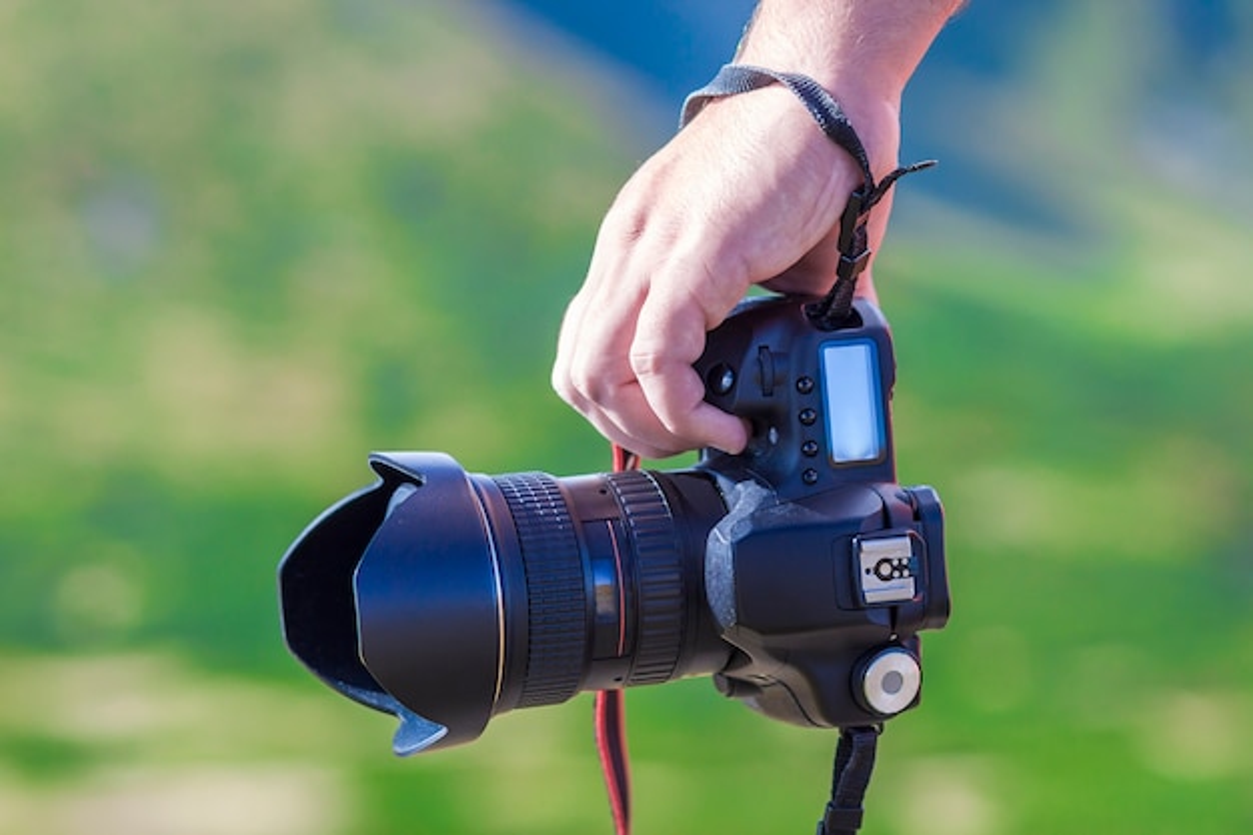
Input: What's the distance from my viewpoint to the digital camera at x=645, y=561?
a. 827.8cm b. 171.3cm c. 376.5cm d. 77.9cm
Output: d
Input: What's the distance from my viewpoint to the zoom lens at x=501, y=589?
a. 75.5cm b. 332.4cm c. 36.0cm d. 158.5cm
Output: a
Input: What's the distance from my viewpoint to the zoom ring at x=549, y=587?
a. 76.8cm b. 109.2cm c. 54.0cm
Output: a
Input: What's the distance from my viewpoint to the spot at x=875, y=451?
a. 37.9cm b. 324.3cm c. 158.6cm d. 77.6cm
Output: d
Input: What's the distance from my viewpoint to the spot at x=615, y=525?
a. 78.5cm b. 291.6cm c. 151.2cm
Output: a
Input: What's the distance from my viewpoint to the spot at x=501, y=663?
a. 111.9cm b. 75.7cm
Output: b
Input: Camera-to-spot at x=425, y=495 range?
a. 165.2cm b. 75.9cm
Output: b
